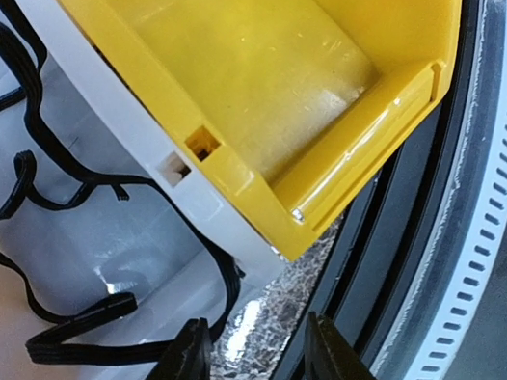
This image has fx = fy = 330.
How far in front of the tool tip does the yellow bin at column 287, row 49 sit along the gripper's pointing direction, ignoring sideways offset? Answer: 11.1 cm.
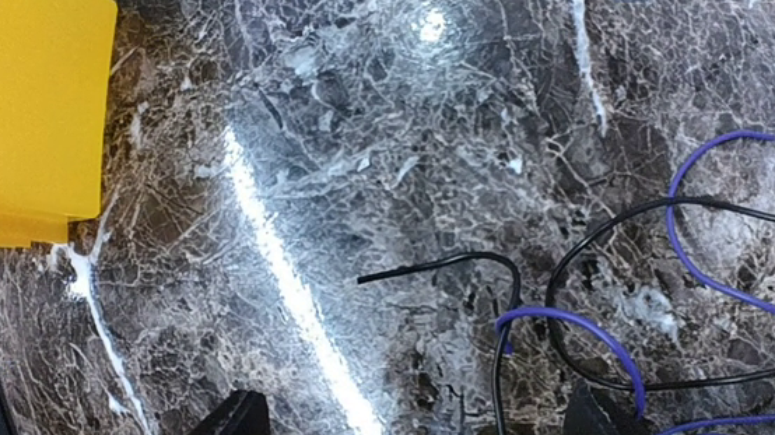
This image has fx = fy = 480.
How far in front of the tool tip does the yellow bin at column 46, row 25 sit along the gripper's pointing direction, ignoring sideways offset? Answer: 9.2 cm.
